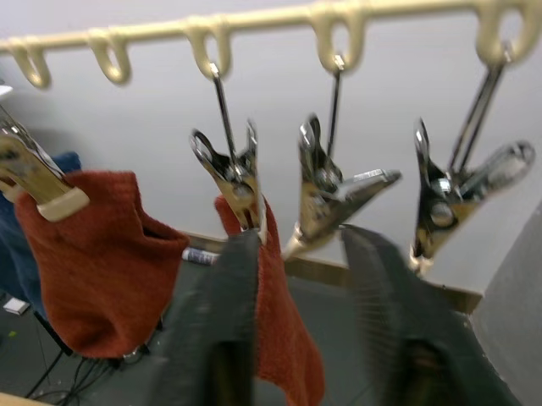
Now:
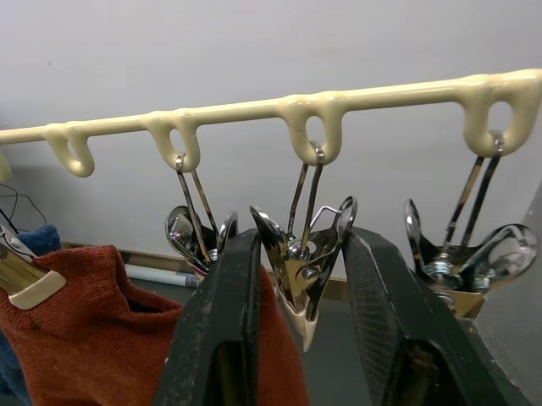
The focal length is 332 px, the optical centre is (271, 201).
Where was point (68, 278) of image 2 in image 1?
[91, 197]
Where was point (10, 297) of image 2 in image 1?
[38, 207]
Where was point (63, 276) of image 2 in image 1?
[86, 194]
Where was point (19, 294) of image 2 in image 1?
[46, 205]
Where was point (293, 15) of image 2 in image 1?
out of view
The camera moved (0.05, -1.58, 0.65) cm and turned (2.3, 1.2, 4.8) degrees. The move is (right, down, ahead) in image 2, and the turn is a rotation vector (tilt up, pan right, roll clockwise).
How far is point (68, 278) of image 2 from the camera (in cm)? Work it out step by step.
In image 1: (91, 197)
Lens distortion: small
Corrected for the turn = (91, 197) rotated by (-2.3, -1.2, -4.8) degrees = (83, 226)
Parallax in y = 226 - 278 = -52 px
Pixels from centre = 226 - 201 = 25 px
Depth = (focal length × move down - pixels from centre × move ahead) / parallax = (332 × (-1.58) - 25 × 0.65) / (-52) = (-524.56 - 16.25) / (-52) = -540.81 / (-52) = 10.4 cm
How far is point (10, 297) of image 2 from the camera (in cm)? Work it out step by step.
In image 1: (38, 207)
Lens distortion: small
Corrected for the turn = (38, 207) rotated by (-2.3, -1.2, -4.8) degrees = (29, 241)
Parallax in y = 241 - 297 = -56 px
Pixels from centre = 241 - 201 = 40 px
Depth = (focal length × move down - pixels from centre × move ahead) / parallax = (332 × (-1.58) - 40 × 0.65) / (-56) = (-524.56 - 26) / (-56) = -550.56 / (-56) = 9.8 cm
